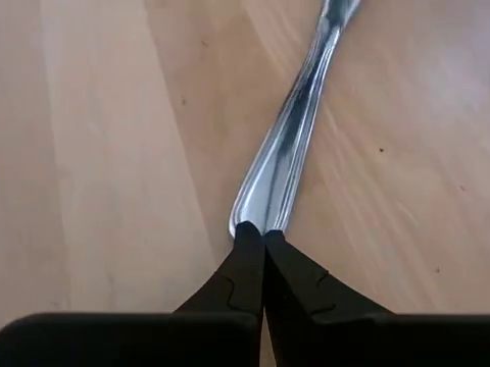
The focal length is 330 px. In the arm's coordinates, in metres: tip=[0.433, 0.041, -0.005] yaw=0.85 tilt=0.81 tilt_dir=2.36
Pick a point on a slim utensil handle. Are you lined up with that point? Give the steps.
Slim utensil handle: at (268, 189)
Spot straight below the gripper: (267, 244)
Gap right in the image ≈ 0.001 m
Gap up in the image ≈ 0.018 m
Image right, in the arm's axes = (cos(yaw), sin(yaw)) = (cos(0.85), sin(0.85)) = (0.660, 0.751)
Image up, in the arm's axes = (-sin(yaw), cos(yaw)) = (-0.751, 0.660)
Move = gap right × image right + gap up × image up = 0.001 × (0.660, 0.751) + 0.018 × (-0.751, 0.660) = (-0.013, 0.013) m
Goal = tip + move = (0.433, 0.041) + (-0.013, 0.013) = (0.420, 0.054) m
Length of the move = √((-0.013)² + 0.013²) = 0.018 m
Lined up (within 0.02 m)? 0.018 < 0.02, so yes
